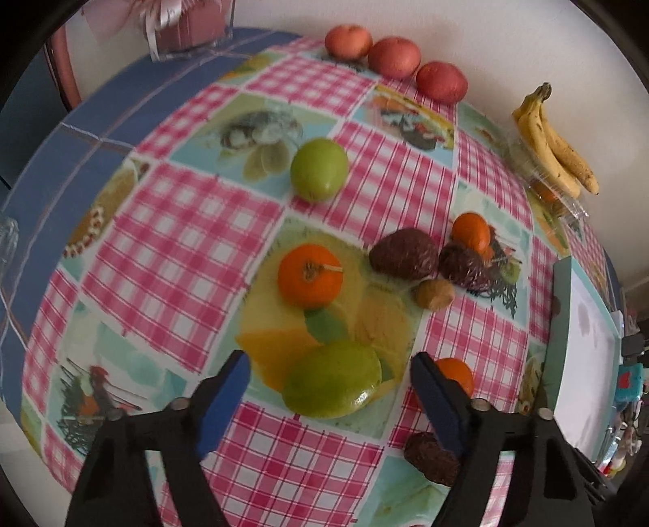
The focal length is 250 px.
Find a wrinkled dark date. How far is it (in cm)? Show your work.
Position in the image: (406, 253)
Edges: (403, 228), (403, 279)
Apparent size = 279 − 228 = 51 px
Physical size ≈ 3.1 cm
Depth = focal length × physical size ÷ apparent size = 250 × 3.1 ÷ 51 = 15.2 cm
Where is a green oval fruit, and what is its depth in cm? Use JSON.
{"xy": [334, 381], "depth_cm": 11.0}
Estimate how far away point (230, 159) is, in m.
0.167
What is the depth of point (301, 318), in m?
0.146
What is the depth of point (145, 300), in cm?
12.7
